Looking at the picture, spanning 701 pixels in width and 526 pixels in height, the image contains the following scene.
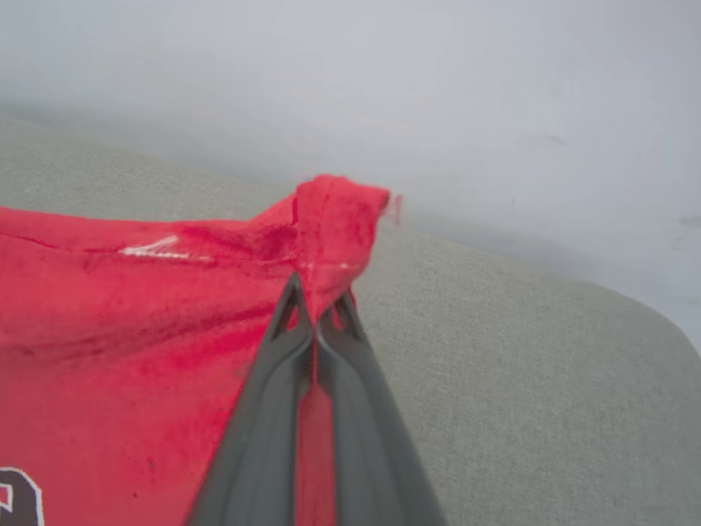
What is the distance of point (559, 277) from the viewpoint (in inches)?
17.17

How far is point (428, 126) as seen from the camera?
1.535ft

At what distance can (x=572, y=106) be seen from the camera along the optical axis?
413 millimetres

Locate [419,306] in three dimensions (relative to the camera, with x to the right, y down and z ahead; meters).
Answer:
(0.062, 0.040, 0.365)

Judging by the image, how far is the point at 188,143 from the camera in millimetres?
577

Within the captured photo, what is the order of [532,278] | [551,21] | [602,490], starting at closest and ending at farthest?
[602,490] → [551,21] → [532,278]

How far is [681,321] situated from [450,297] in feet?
1.565

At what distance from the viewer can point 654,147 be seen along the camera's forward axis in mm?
425

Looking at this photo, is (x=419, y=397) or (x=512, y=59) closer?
(x=419, y=397)

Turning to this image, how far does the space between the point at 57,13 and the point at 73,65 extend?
0.075m

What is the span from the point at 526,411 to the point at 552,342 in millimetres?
77

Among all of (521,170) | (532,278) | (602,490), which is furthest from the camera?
(521,170)

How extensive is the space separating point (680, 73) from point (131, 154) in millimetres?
576

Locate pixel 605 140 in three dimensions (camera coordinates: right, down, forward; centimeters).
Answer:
(27.2, -13.1, 43.3)

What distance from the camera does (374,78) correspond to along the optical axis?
0.435 metres

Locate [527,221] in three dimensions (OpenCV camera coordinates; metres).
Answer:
(0.237, -0.056, 0.544)

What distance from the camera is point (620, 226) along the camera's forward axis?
514 millimetres

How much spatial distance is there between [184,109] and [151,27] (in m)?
0.110

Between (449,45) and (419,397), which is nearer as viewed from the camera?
(419,397)

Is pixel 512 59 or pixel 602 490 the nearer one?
pixel 602 490

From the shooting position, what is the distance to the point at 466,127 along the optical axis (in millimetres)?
457

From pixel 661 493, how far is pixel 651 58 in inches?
14.56

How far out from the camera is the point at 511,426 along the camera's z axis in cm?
31.5
